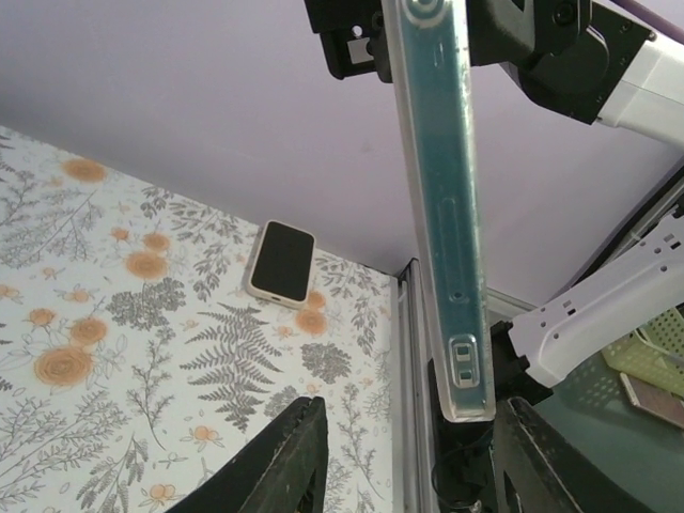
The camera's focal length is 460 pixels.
[INFO] breadth of the small phone at pixel (279, 275) (centimeters): 8.1
[INFO] Euclidean distance the yellow basket at pixel (659, 353) to the small phone at pixel (279, 275) (centimeters): 64.5
[INFO] the small phone at pixel (279, 275) depth (from camera) (centimeters): 58.7
